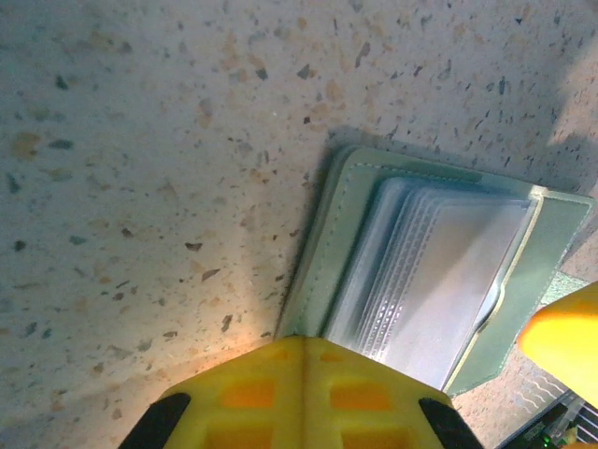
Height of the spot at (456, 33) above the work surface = 0.0 cm
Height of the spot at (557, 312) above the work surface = 3.3 cm
